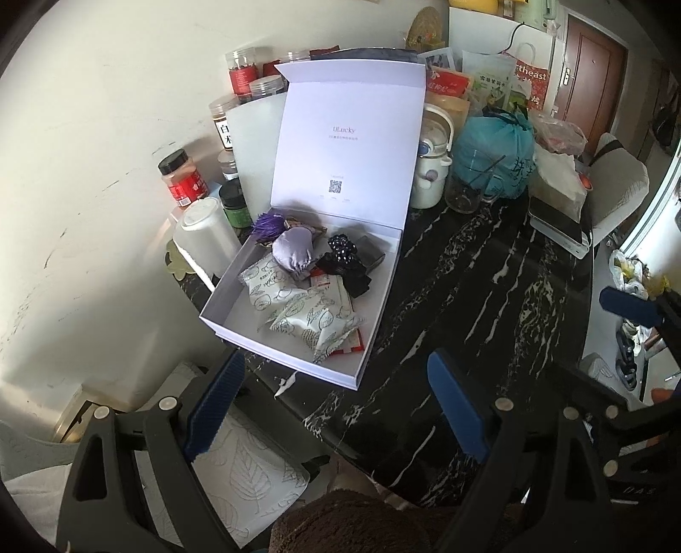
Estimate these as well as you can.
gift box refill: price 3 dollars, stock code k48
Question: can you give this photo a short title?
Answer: open gift box on a table

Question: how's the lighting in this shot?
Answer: it's fairly bright, with daylight coming from the right and darker areas toward the bottom.

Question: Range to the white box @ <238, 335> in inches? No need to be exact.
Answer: 13

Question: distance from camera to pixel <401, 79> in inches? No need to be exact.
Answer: 11

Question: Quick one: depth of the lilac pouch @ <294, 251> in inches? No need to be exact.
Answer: 15

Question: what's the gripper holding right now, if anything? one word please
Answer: nothing

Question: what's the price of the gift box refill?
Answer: 3 dollars

